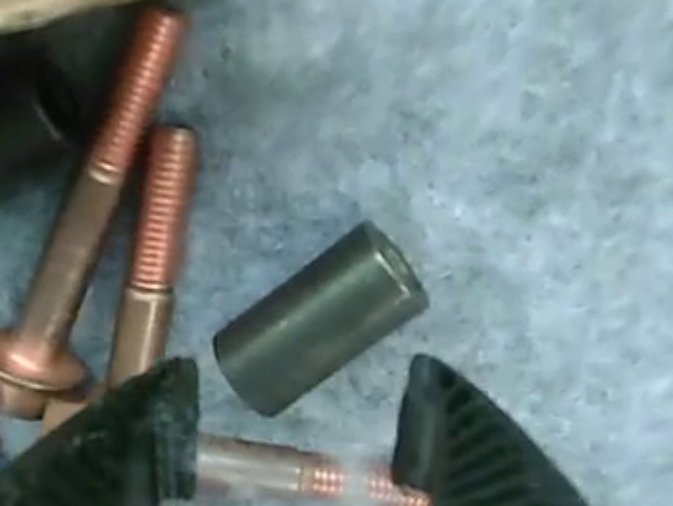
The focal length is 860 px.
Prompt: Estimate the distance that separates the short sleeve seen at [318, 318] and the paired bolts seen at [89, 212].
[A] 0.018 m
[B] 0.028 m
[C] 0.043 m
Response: [C]

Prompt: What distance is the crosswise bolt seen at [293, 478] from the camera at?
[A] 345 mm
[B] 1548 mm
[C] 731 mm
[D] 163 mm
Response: [D]

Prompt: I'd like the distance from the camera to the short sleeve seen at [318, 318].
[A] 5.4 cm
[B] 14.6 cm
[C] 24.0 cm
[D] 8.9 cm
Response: [B]

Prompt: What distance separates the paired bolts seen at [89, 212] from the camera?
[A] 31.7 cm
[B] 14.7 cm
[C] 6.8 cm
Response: [B]

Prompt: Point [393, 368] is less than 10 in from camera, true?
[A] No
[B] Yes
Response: [B]

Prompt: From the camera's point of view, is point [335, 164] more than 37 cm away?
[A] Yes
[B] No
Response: [B]

